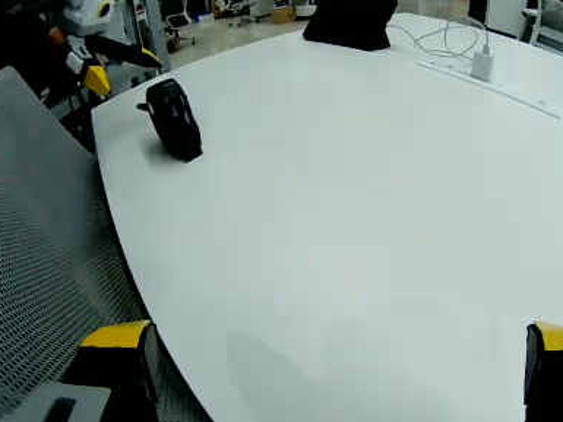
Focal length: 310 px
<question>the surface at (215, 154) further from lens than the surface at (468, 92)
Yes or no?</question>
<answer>No</answer>
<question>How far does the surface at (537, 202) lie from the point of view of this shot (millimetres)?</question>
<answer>238 mm</answer>
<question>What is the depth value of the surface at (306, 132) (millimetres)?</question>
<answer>378 mm</answer>
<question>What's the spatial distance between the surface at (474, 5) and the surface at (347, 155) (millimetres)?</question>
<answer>5666 mm</answer>
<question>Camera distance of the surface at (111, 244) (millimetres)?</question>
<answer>305 mm</answer>
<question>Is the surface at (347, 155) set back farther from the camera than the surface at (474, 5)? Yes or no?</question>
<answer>No</answer>
